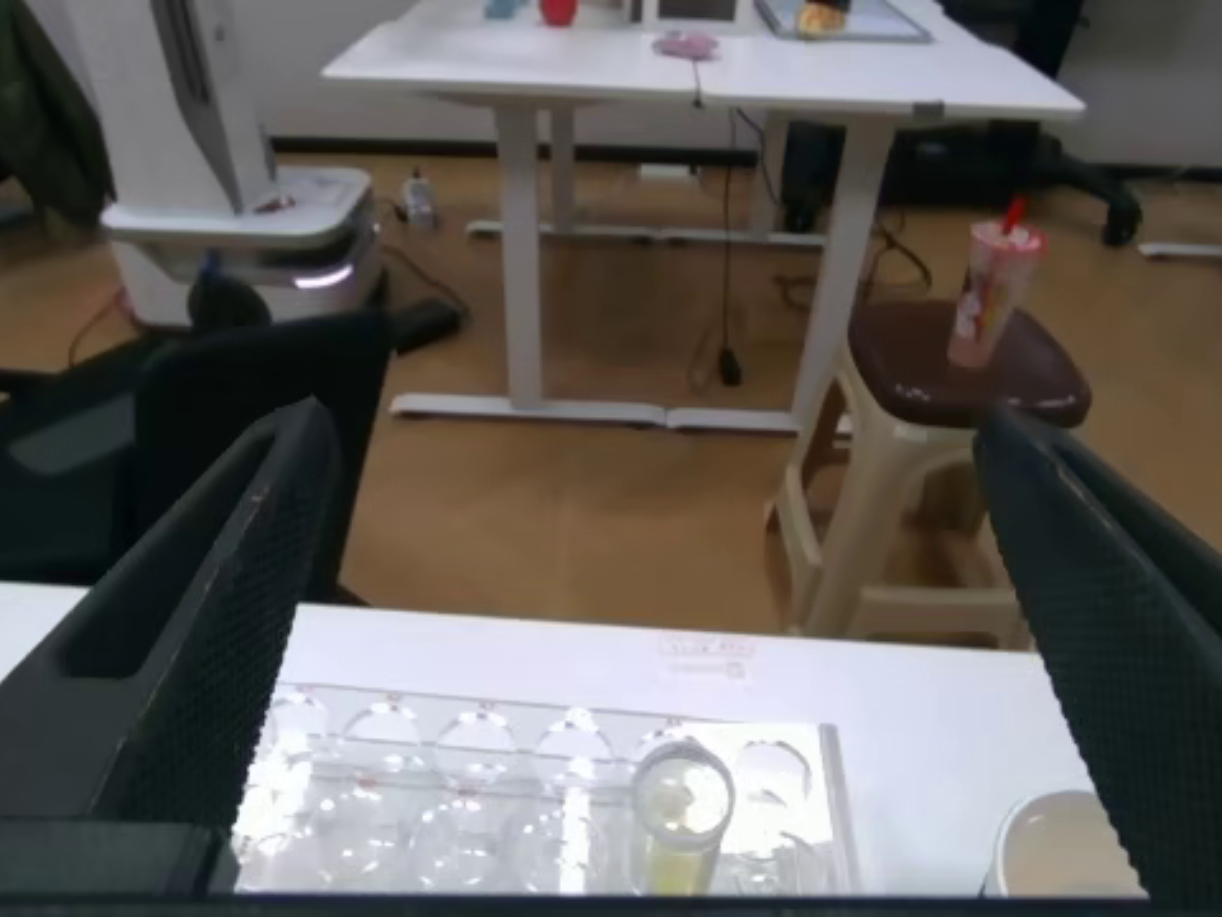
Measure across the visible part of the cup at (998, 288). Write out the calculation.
Real span ~ 18.3 cm
Opposite edges: (982, 368), (1010, 231)
Span in pixels = sqrt((1010 - 982)**2 + (368 - 231)**2) = 140 px
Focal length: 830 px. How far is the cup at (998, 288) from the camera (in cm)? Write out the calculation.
Distance from the camera = focal length * real span / span in pixels = 830 * 18.3 / 140 = 108.5 cm
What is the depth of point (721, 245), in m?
2.462
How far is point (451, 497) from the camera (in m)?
1.603
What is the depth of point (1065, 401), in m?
1.048
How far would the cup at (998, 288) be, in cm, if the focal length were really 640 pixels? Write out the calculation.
Distance from the camera = focal length * real span / span in pixels = 640 * 18.3 / 140 = 83.7 cm
